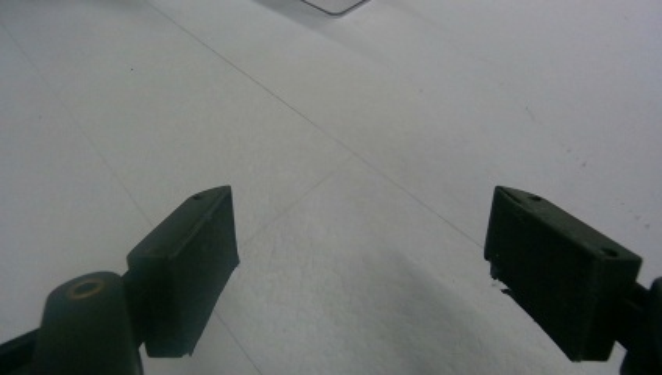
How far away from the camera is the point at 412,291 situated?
0.13 meters

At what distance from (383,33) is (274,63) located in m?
0.08

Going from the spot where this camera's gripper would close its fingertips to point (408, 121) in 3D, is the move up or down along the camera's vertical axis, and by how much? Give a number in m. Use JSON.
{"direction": "up", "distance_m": 0.044}

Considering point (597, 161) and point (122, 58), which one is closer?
point (597, 161)

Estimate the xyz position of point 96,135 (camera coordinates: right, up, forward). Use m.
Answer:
(-0.128, 0.029, 0.184)

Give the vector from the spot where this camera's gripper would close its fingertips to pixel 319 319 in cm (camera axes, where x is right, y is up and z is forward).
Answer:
(-1.3, -4.1, 1.4)

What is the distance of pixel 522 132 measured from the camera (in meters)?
0.17

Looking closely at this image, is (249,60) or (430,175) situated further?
(249,60)

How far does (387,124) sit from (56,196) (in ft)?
0.55

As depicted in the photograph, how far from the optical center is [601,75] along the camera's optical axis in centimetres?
19.9

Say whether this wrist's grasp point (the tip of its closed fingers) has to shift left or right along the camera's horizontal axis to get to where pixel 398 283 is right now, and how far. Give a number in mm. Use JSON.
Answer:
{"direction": "right", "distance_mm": 18}

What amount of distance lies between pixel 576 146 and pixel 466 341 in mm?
118

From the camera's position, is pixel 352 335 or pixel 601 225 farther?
pixel 601 225

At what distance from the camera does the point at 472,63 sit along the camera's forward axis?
0.21 metres

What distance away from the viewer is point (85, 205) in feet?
0.52

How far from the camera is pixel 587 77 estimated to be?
0.649 ft

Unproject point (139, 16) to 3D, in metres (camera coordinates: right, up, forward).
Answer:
(-0.144, 0.130, 0.254)

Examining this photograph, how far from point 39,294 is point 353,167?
142 millimetres

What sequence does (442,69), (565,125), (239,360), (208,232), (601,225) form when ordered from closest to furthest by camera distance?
(208,232)
(239,360)
(601,225)
(565,125)
(442,69)

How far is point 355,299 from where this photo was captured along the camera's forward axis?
13.0cm

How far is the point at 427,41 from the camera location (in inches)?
8.69

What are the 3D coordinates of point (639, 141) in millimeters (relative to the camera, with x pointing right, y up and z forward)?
(157, 24, 170)

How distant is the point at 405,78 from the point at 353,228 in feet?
0.34

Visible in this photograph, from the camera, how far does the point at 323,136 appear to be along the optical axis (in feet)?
0.58

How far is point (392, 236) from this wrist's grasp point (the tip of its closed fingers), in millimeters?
38

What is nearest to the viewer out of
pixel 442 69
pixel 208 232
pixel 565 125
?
pixel 208 232

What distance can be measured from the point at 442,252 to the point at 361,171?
0.05 m
